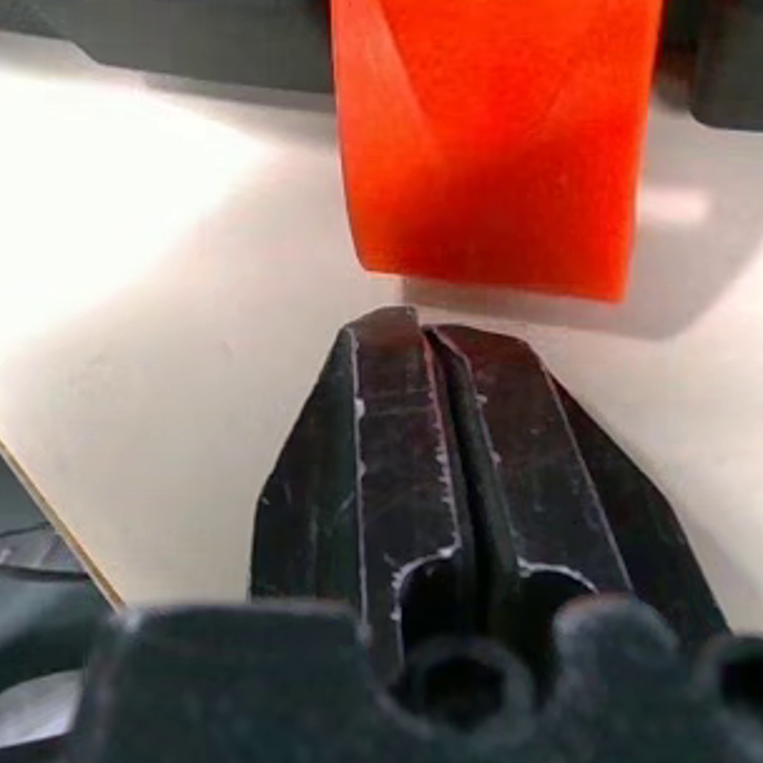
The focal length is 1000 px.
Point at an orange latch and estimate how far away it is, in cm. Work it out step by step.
Pixel: (493, 79)
Opposite edges: (335, 44), (649, 83)
Apparent size = sqrt((649 - 335)^2 + (83 - 44)^2) = 316 px
Physical size ≈ 2.6 cm
Depth = focal length * physical size / apparent size = 1000 * 2.6 / 316 = 8.2 cm
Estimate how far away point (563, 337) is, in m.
0.104
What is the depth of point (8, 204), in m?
0.131
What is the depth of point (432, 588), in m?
0.061
